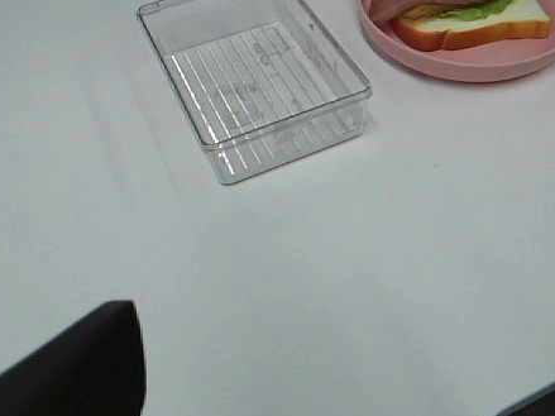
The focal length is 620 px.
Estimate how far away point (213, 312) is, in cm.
39.8
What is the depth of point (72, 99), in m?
0.532
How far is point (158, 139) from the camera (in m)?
0.499
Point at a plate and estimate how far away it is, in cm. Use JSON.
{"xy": [506, 60], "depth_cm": 54.9}
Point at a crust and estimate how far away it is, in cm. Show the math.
Pixel: (424, 41)
Endpoints: (397, 34), (547, 36)
Span in pixels = √((547 − 397)² + (36 − 34)²) = 150 px
Actual span ≈ 13.6 cm
Distance from the camera = focal length × actual span ÷ span in pixels = 620 × 13.6 ÷ 150 = 56.2 cm
